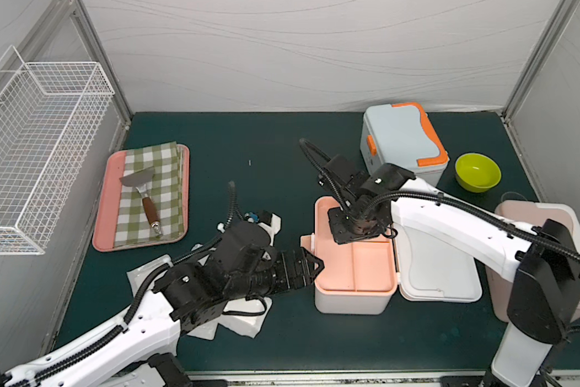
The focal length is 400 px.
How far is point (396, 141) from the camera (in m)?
0.979
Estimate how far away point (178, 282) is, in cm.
54.9
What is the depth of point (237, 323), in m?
0.839
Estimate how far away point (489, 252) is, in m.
0.492
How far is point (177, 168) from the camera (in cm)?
109.8
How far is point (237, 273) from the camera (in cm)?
58.0
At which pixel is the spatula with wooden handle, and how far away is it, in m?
(145, 175), 1.082 m
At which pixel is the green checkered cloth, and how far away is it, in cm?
(166, 189), 105.0 cm
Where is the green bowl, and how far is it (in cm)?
(475, 171), 108.6 cm
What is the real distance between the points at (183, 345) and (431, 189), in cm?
58.7
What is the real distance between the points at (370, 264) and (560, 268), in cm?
37.6
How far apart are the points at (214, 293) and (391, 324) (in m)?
0.452
